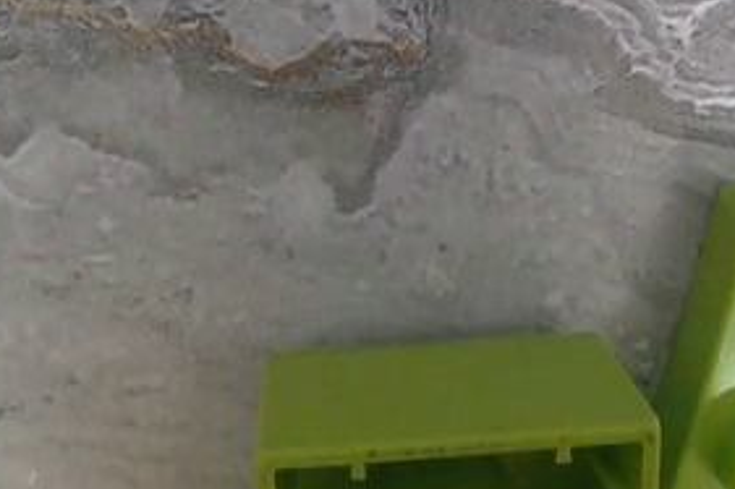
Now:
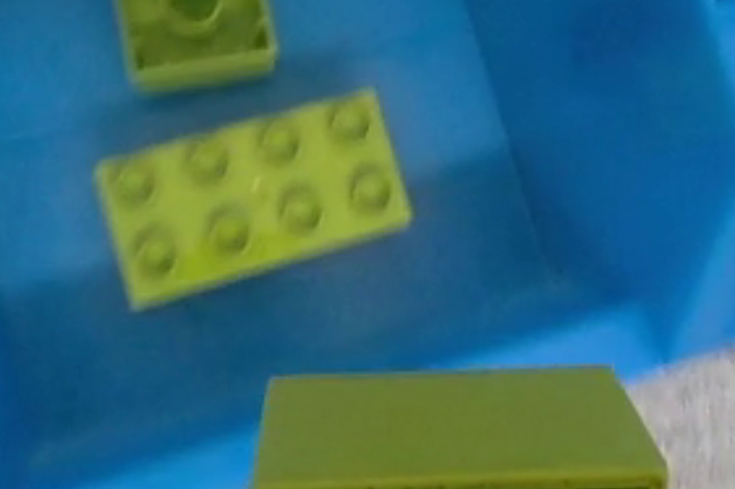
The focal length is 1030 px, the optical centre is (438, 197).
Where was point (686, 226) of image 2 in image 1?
out of view
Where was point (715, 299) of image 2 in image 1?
out of view
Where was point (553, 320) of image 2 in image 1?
out of view
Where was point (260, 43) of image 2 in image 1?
out of view
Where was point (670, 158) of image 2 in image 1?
out of view
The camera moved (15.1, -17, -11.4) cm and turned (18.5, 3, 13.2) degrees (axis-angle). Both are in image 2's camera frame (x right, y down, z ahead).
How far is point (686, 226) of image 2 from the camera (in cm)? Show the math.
Match in image 1: out of view, so can't triangulate
Depth by eye: about 17.8 cm
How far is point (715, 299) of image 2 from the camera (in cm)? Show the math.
Match in image 1: out of view, so can't triangulate
Depth by eye: about 18.7 cm
